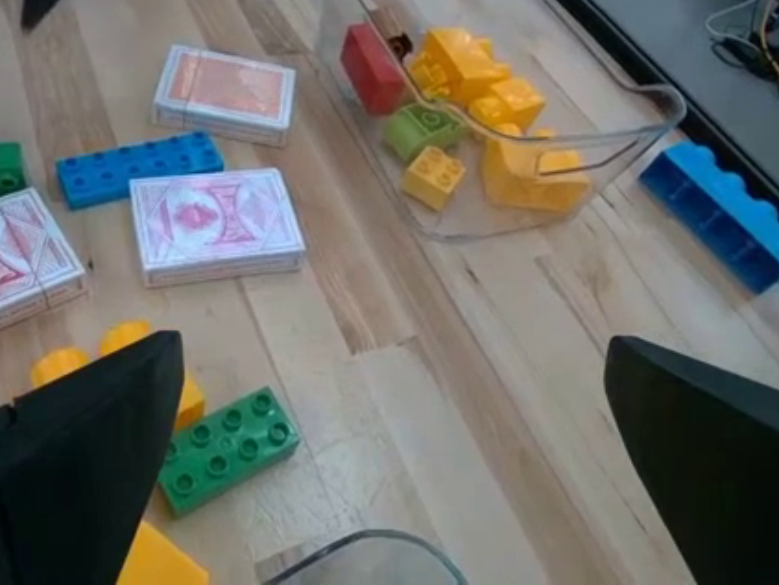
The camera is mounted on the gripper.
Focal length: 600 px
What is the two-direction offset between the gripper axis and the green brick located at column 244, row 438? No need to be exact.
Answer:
6 centimeters to the left, 12 centimeters down
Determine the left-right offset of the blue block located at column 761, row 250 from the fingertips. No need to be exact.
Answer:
30 centimeters to the right
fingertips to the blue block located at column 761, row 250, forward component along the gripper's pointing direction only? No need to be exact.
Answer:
~32 centimeters
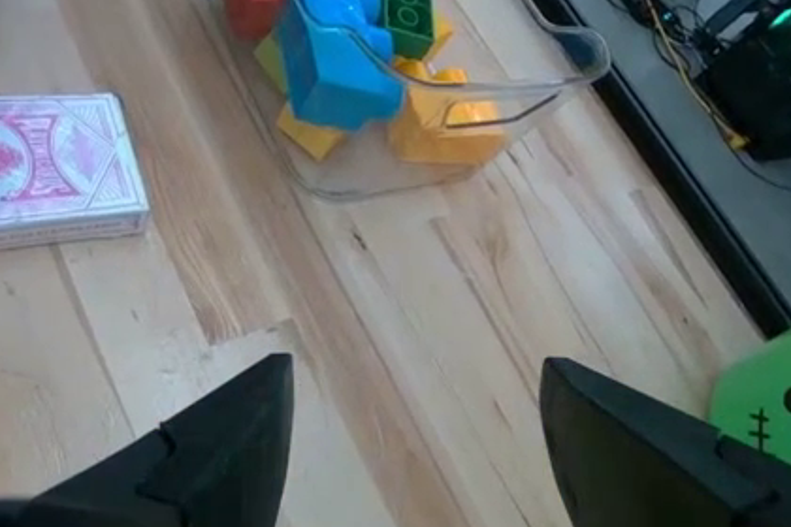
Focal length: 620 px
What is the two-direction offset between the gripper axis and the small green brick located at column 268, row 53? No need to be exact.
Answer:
6 centimeters to the left, 5 centimeters up
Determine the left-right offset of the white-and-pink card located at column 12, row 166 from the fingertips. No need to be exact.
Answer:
16 centimeters to the left
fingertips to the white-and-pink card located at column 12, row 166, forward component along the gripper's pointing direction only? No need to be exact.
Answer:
~16 centimeters
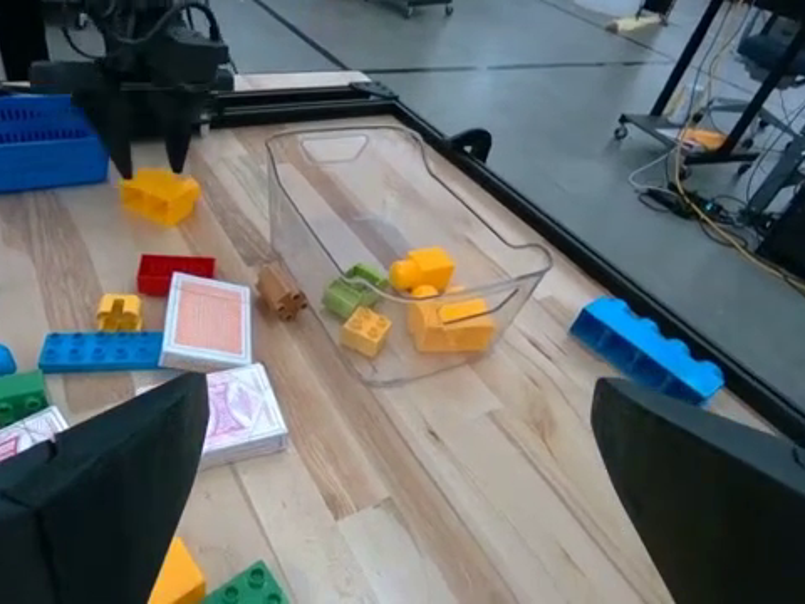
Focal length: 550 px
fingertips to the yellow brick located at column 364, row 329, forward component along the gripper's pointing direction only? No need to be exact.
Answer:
~29 centimeters
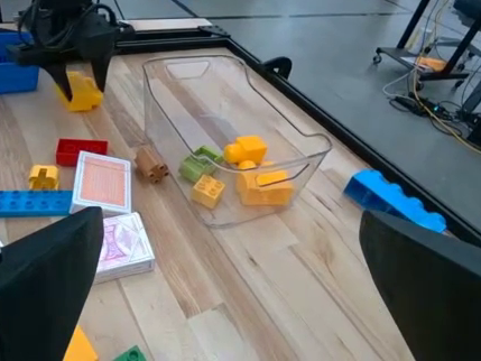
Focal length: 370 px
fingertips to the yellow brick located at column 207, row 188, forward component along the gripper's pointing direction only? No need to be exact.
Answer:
~29 centimeters
